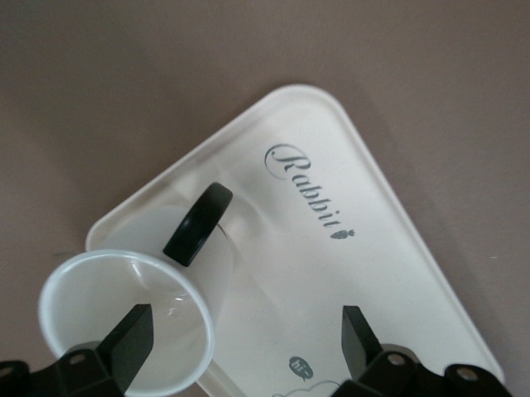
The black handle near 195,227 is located 0.056 meters from the end effector's fingertips.
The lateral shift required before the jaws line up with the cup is 0.098 meters left.
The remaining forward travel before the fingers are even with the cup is 0.035 meters.
